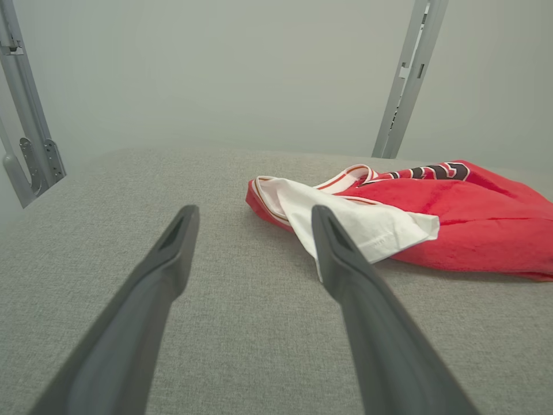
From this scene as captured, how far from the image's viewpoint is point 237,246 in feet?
0.92

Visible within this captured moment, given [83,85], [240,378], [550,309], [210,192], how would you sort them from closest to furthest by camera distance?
[240,378], [550,309], [210,192], [83,85]

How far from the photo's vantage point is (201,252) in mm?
269

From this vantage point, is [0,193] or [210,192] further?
[0,193]

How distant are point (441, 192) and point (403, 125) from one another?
557 millimetres

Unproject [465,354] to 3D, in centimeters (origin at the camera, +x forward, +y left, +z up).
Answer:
(22.2, -14.0, -10.9)

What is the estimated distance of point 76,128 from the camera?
0.76 m

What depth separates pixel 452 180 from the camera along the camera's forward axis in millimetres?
361

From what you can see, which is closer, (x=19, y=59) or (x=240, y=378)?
(x=240, y=378)

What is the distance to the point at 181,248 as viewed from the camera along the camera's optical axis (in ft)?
0.27

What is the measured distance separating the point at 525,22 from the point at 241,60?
700mm

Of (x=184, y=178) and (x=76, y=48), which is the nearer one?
(x=184, y=178)

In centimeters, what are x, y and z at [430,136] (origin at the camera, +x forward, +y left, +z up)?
(84.8, -44.2, 20.5)

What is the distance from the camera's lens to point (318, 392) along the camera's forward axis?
191 mm

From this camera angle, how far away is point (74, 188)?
356 mm

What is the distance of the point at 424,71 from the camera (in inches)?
29.53

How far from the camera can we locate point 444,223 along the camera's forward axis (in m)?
0.30

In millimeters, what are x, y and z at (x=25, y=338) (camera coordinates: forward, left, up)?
(185, 184, -98)

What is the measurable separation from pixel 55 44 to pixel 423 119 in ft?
3.30

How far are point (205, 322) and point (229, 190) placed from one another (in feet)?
0.61

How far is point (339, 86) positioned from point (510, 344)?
67.6 centimetres

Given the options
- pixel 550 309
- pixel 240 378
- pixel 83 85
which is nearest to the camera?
pixel 240 378

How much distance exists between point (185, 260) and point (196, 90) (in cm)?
74.9
